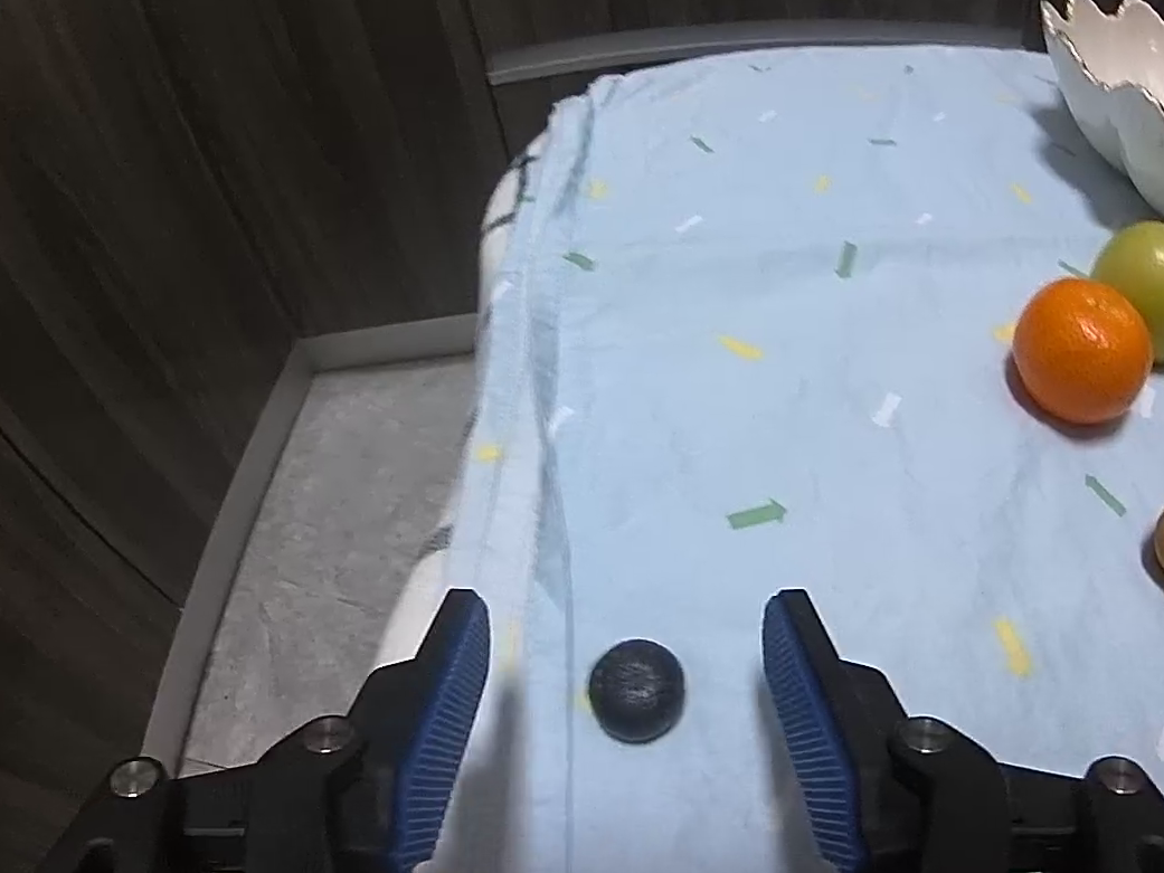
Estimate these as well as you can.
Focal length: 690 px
Question: Quick check: width of the small dark round fruit located at (636, 691)? Use m. Round it.
Answer: ~0.02 metres.

Question: Could you figure out which of the light blue cloth located at (858, 364) and the small dark round fruit located at (636, 691) is farther away?
Answer: The light blue cloth.

